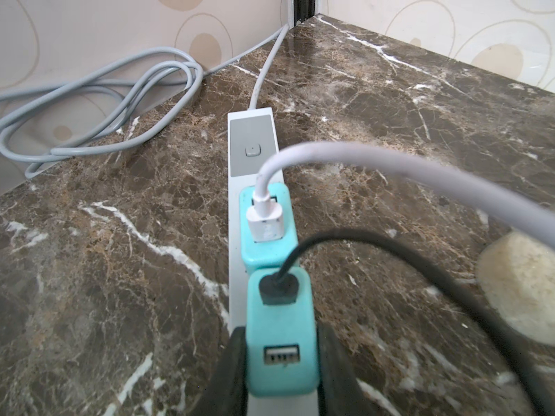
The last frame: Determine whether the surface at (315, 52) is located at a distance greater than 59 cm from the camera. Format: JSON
{"answer": false}

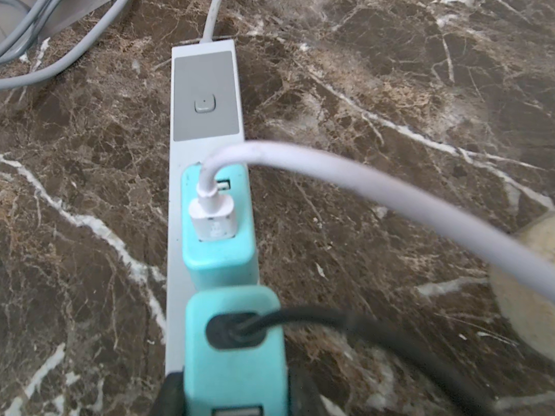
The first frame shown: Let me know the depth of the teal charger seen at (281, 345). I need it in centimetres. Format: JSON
{"answer_cm": 8.2}

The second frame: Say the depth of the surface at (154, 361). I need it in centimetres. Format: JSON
{"answer_cm": 17.0}

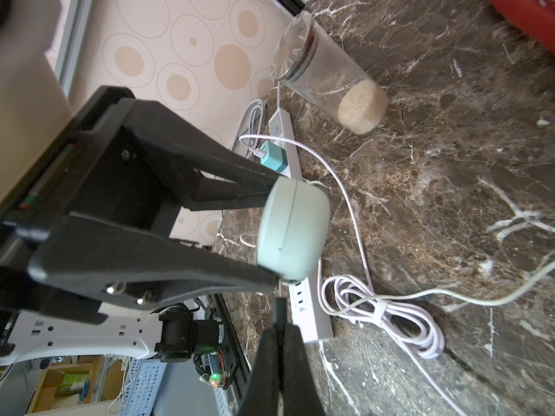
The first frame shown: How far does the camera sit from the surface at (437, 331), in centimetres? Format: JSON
{"answer_cm": 14.6}

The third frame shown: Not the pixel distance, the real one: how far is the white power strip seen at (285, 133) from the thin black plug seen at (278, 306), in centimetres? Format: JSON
{"answer_cm": 42.3}

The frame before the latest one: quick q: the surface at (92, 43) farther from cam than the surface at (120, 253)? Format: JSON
{"answer": true}

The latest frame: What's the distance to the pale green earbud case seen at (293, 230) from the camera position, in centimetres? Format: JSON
{"answer_cm": 8.9}

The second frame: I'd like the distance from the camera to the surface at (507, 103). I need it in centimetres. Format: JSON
{"answer_cm": 24.7}

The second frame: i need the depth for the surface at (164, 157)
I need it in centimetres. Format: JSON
{"answer_cm": 22.2}

